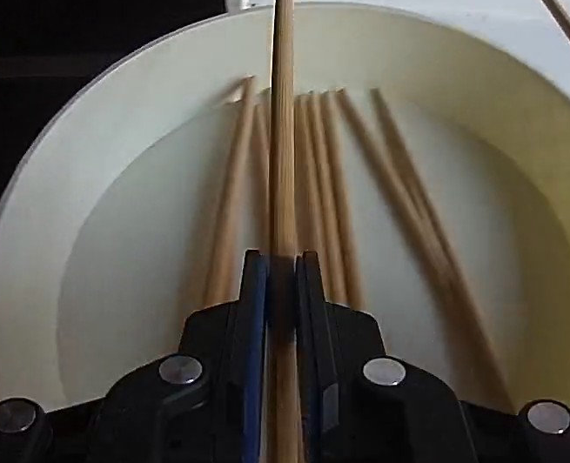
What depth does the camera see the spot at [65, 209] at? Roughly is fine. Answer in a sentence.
I'd say 25 centimeters.
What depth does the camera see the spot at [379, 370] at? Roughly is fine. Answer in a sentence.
I'd say 8 centimeters.
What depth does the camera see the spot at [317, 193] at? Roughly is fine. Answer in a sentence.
I'd say 27 centimeters.
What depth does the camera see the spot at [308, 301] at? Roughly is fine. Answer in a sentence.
I'd say 10 centimeters.
